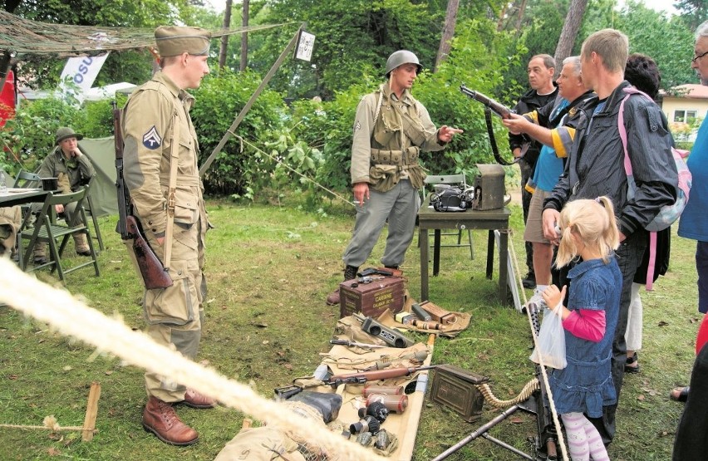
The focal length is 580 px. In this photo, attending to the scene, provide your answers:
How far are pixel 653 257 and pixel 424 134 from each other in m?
3.26

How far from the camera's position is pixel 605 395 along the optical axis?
3.12m

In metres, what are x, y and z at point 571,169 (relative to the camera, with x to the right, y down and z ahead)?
(1.36, -0.38, 3.61)

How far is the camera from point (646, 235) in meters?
3.28

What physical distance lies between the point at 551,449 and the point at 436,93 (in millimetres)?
7530

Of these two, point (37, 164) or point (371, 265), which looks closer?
point (371, 265)

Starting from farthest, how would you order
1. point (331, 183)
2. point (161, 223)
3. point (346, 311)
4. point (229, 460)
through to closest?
point (331, 183)
point (346, 311)
point (161, 223)
point (229, 460)

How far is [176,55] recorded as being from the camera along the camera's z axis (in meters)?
3.64

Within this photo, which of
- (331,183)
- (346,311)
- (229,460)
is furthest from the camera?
(331,183)

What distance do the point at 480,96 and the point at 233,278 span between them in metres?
3.65

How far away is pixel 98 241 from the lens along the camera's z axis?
8.18 meters

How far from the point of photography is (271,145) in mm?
11719

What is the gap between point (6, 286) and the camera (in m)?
1.94

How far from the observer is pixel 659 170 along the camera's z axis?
306 cm

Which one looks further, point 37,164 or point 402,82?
point 37,164

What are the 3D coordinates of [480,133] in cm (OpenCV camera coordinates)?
(217, -166, 988)

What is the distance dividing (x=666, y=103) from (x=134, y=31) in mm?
42183

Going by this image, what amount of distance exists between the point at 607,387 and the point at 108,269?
6227 mm

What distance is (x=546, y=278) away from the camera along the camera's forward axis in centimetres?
543

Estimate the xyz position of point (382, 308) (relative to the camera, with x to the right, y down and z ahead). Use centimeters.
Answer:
(28, 76, 558)

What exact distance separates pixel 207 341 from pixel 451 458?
8.67 ft

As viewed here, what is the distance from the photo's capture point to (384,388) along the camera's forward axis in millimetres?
3980
